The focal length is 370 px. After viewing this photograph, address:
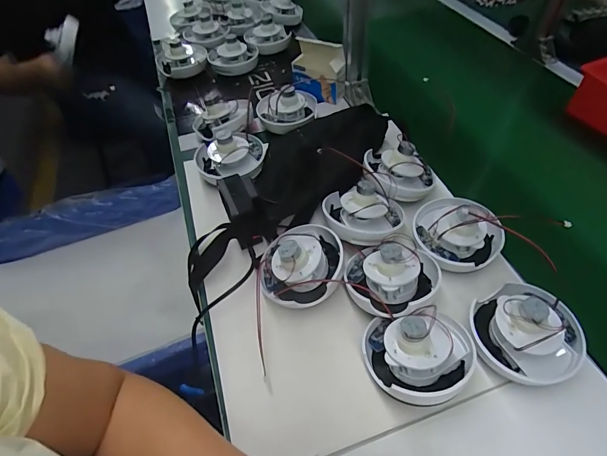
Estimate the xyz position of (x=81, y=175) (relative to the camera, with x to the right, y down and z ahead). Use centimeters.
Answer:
(-87.1, -20.4, 147.7)

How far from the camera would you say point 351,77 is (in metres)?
0.677

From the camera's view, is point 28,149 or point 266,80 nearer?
point 266,80

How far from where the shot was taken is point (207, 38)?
82.2cm

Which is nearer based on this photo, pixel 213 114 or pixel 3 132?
pixel 213 114

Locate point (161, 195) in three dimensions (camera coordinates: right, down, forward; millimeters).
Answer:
(-319, -73, 839)

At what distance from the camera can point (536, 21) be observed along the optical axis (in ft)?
2.344

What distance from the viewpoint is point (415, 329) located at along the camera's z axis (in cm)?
34.5

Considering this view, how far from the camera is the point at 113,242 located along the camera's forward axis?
3.157 feet

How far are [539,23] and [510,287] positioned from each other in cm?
60.8

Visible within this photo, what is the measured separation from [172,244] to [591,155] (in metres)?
0.998

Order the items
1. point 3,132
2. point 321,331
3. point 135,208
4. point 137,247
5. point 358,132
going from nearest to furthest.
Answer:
point 321,331
point 358,132
point 135,208
point 137,247
point 3,132

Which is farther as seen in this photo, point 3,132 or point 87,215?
point 3,132

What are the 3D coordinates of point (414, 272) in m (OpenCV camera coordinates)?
(0.123, 0.050, 0.404)

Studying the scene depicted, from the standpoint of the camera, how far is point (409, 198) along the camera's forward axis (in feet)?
1.676

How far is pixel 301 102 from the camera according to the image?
2.063 ft

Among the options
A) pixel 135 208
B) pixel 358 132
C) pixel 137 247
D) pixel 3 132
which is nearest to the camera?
pixel 358 132

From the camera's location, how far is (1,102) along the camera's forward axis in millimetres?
1258

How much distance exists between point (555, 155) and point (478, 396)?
2.170 ft

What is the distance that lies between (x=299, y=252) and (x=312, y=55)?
1.410 ft

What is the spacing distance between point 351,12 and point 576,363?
543 mm

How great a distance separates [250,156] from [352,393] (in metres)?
0.371

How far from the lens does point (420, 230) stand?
1.524ft
